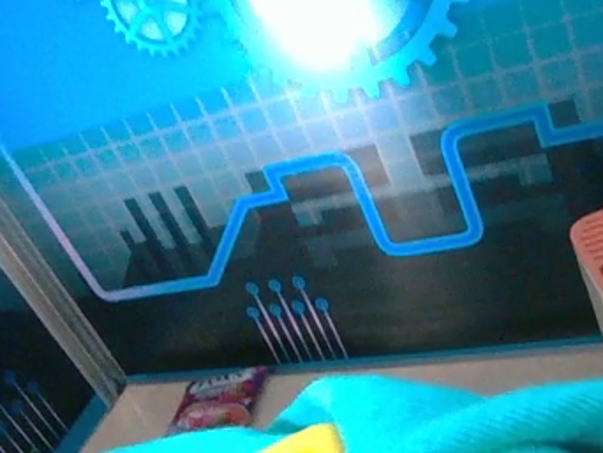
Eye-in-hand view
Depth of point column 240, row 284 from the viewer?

0.949 metres

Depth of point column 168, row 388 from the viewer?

1.059 metres

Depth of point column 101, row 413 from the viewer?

1.118 metres

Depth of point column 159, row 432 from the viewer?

0.977 metres

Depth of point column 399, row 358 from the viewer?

0.900 metres

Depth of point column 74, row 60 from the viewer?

0.834 metres

